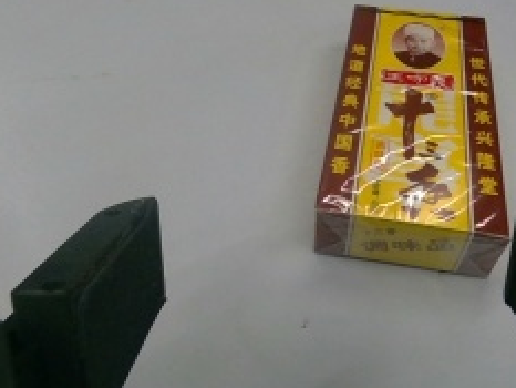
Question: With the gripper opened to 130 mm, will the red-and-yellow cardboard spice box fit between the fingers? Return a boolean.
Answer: True

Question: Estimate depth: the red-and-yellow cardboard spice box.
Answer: 149 mm.

